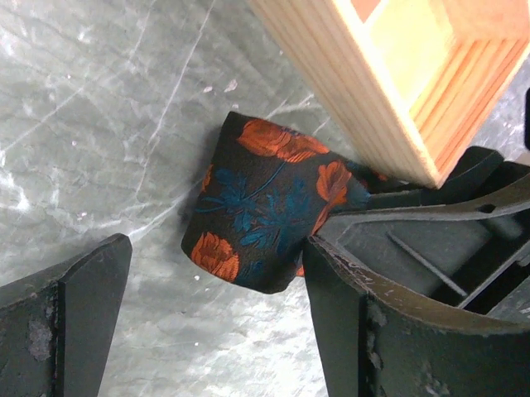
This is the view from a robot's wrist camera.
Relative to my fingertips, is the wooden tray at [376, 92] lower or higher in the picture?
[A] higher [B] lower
[A]
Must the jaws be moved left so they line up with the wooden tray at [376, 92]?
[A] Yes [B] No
[B]
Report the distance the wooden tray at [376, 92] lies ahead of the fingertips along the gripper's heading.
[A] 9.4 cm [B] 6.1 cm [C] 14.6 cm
[B]
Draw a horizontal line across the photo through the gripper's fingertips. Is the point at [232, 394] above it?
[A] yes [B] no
[B]
